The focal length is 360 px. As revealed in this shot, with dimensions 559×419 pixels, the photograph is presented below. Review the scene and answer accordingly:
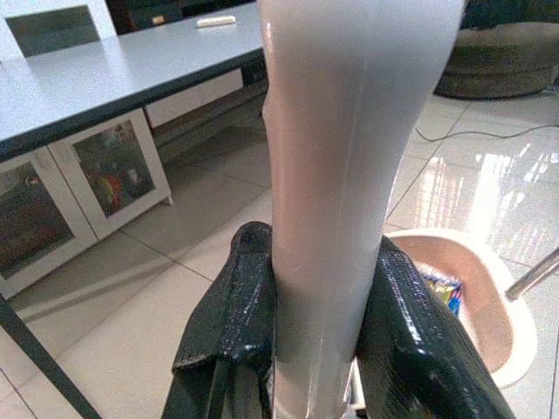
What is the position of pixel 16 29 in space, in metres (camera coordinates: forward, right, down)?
(0.881, -0.657, -0.449)

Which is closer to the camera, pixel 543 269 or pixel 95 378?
pixel 543 269

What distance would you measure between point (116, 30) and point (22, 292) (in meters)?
0.863

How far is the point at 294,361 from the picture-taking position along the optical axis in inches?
3.16

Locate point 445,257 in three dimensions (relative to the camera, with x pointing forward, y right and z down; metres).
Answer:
(0.508, 0.233, 0.067)

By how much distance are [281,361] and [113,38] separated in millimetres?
1140

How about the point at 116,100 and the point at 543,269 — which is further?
the point at 116,100

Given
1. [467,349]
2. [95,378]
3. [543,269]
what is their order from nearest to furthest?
[467,349] < [543,269] < [95,378]

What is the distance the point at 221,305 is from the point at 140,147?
1287 mm

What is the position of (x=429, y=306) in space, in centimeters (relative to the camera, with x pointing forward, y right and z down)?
(6.1, 2.5, 1.7)

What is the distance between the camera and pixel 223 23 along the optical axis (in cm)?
99.3

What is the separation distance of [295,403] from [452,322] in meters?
0.050

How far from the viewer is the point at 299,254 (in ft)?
0.209

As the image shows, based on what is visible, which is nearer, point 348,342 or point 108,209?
point 348,342

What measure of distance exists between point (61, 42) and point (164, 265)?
2.256 feet

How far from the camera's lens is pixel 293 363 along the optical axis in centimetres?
8.1

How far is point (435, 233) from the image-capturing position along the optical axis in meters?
0.509

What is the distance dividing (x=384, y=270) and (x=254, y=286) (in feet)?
0.082

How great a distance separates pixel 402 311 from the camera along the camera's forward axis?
0.199ft

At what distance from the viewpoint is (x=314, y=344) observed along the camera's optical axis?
75 millimetres

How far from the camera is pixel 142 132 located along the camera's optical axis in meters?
1.216

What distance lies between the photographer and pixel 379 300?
6.6 cm

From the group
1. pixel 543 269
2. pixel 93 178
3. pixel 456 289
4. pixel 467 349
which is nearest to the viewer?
pixel 467 349
